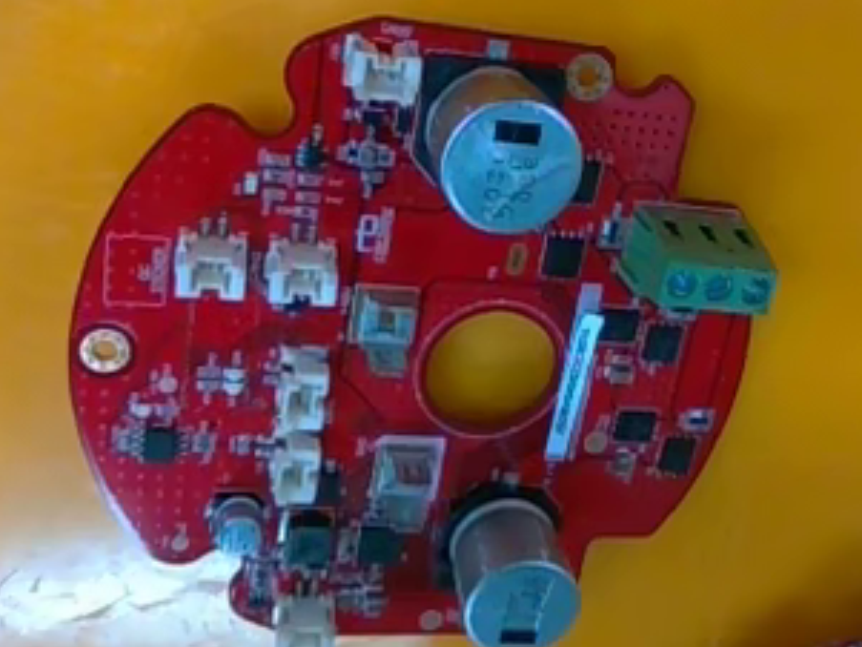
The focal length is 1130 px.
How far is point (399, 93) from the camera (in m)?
0.131
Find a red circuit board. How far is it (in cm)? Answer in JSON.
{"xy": [213, 382], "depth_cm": 14.8}
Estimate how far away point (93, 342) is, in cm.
14.3
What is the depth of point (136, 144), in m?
0.148
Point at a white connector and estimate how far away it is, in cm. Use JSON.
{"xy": [199, 259], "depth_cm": 13.3}
